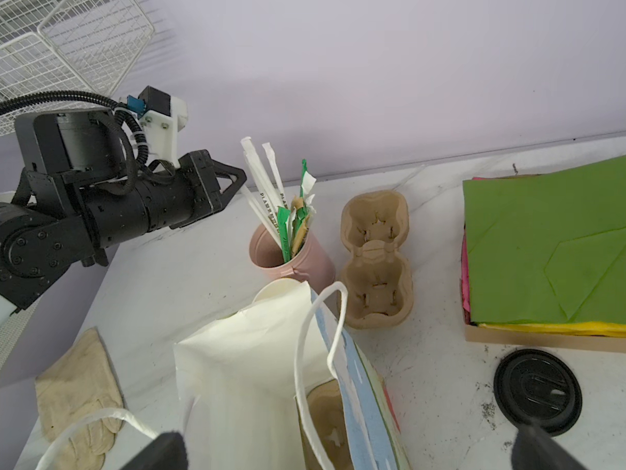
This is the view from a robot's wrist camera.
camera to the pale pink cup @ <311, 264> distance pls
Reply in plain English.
Around 0.501 meters.

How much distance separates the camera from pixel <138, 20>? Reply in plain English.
0.507 meters.

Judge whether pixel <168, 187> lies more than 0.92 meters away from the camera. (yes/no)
No.

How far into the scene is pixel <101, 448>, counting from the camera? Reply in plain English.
The camera is 0.562 meters from pixel <101, 448>.

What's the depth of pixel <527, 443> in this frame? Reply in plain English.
Looks like 0.081 meters.

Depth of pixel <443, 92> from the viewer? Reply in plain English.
Depth: 0.529 meters.

